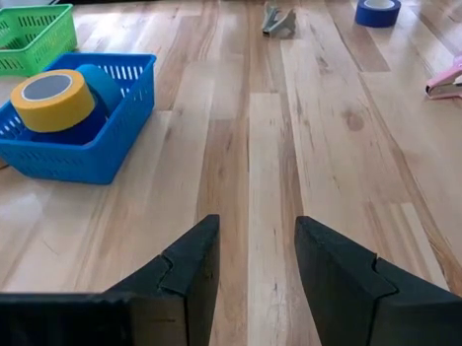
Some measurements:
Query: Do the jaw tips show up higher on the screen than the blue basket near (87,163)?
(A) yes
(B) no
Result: B
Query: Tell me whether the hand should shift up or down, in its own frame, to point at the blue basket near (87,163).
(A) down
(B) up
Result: A
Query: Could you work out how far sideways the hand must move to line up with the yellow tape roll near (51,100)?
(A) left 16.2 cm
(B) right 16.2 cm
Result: A
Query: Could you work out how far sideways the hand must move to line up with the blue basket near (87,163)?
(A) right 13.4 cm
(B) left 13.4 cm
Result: B
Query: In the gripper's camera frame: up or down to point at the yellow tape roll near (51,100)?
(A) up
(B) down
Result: A
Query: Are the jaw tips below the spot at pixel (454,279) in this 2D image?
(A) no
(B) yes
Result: A
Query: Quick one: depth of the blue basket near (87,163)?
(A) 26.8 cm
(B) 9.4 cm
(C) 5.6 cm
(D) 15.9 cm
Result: A
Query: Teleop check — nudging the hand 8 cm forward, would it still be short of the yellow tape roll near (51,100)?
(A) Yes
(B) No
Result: A
